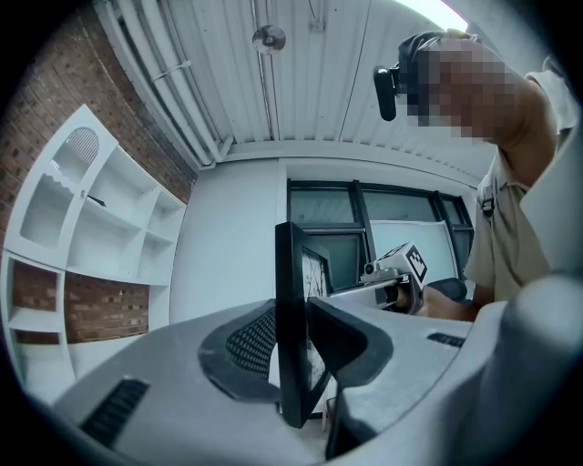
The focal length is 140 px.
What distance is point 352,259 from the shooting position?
1.579 meters

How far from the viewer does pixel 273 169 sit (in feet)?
5.065

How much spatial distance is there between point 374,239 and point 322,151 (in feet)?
4.076

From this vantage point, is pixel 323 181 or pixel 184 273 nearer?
pixel 184 273

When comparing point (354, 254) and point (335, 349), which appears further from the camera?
point (354, 254)

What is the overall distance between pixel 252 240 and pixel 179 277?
0.851 meters

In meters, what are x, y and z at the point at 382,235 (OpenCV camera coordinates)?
(1.131, 0.045, 1.557)

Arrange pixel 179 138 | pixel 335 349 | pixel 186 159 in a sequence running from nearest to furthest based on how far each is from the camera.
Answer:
1. pixel 335 349
2. pixel 179 138
3. pixel 186 159

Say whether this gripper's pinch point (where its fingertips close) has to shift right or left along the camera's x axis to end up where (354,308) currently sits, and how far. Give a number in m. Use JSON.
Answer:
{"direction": "right", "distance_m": 0.035}

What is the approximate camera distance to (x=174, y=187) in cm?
115.7

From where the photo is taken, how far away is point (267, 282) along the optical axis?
1118 mm

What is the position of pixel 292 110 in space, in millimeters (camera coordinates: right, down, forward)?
(5, -1291, 1182)

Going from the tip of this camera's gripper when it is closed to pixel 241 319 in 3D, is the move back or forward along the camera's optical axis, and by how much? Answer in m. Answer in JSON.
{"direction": "back", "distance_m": 0.040}

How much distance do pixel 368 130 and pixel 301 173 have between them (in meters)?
1.003

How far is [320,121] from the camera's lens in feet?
4.222

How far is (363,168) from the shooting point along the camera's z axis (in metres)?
1.568

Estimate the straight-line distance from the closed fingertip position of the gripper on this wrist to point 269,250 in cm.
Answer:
113.0

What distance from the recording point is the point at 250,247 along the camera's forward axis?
1.224 metres

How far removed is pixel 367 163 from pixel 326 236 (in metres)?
1.089

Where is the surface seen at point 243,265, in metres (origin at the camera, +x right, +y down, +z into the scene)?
(-0.433, 0.300, 1.167)

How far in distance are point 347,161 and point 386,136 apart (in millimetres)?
640

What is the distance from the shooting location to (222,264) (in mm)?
1167

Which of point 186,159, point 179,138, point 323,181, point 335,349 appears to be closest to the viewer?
point 335,349

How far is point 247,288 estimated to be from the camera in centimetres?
109.7

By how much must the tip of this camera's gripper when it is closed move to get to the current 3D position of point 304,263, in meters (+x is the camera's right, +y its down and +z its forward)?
(0.002, -0.026, 0.005)

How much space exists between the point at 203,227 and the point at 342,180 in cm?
184.5

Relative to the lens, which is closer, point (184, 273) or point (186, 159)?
point (184, 273)
